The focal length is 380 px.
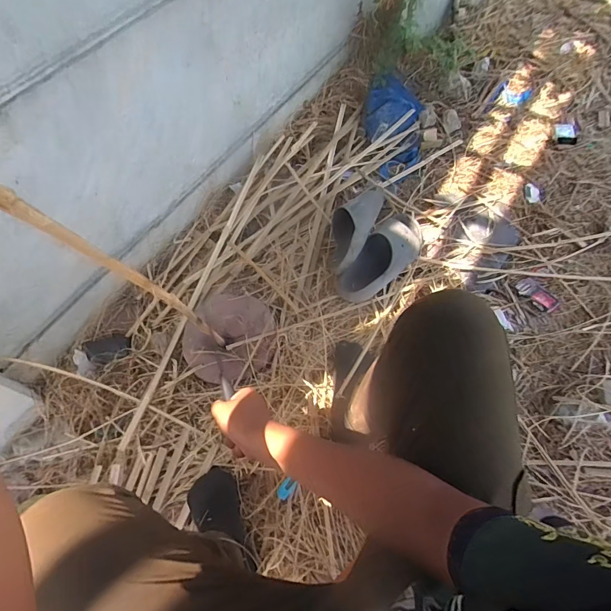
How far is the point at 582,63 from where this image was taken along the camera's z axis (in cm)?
129.0

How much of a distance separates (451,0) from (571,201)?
1.012m

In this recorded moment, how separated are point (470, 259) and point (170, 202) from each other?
80.0cm

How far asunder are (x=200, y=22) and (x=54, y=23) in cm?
31.8

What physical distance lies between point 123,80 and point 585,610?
94.4 centimetres

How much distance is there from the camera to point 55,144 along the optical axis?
2.294 ft

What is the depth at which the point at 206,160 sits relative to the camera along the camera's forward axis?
1.043 meters

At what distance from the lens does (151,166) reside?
2.952ft

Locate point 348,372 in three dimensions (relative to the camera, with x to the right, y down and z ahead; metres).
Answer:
(0.094, 0.149, 0.844)

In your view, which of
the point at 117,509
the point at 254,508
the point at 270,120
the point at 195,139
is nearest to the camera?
the point at 117,509

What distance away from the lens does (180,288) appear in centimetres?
100.5

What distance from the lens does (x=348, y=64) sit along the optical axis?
135.2 cm

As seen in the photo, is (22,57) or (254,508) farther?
(254,508)

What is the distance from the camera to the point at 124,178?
860 mm

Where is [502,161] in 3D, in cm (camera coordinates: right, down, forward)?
(59.5, -43.5, 115.6)

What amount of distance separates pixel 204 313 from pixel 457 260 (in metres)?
0.657

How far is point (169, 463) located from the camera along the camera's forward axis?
809 mm

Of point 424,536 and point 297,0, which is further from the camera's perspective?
point 297,0

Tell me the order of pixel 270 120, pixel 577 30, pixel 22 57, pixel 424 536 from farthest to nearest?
pixel 577 30 → pixel 270 120 → pixel 22 57 → pixel 424 536

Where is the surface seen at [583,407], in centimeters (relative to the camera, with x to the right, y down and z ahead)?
(55.9, 20.5, 77.2)

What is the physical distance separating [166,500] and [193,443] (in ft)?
0.390

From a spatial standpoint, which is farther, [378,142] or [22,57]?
[378,142]

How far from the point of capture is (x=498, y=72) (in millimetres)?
1319
